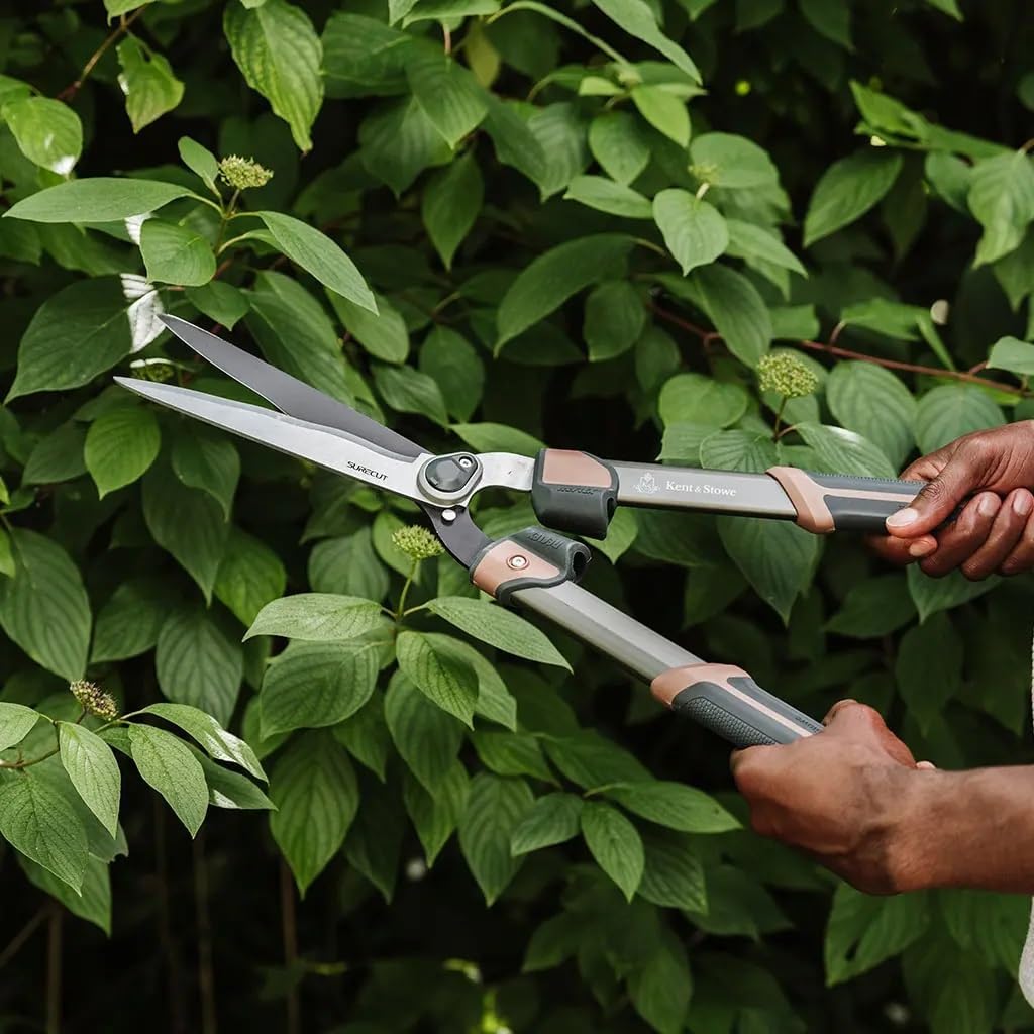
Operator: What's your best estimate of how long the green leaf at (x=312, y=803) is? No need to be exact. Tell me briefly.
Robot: It's about 0.1m long.
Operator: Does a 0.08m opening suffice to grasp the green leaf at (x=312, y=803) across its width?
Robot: yes
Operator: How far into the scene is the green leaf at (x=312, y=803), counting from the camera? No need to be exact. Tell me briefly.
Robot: Estimated at 1.6m.
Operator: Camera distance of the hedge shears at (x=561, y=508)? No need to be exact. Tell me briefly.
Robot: The camera is 1.4m from the hedge shears at (x=561, y=508).
